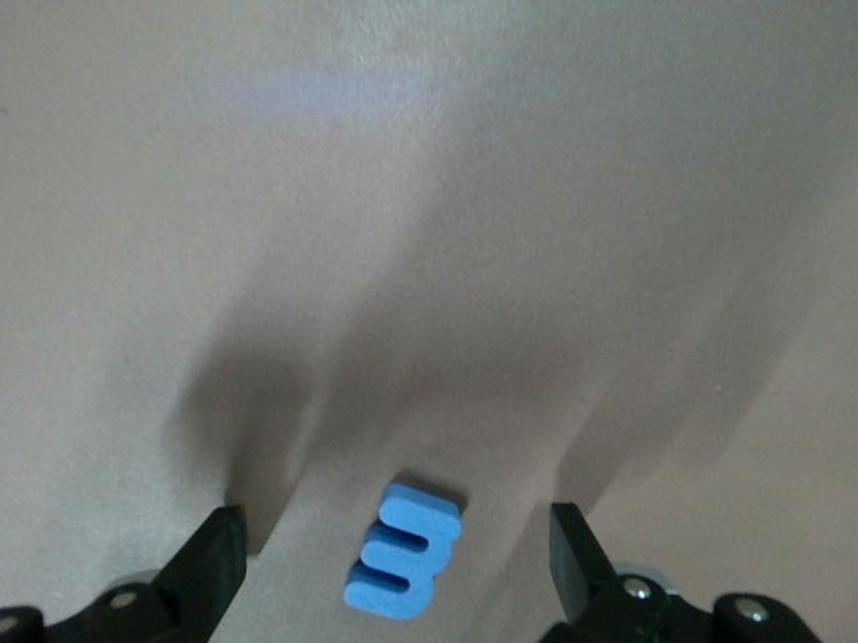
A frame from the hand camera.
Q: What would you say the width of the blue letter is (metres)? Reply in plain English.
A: About 0.024 m across.
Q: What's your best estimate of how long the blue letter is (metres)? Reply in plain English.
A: Around 0.039 m, longest side.
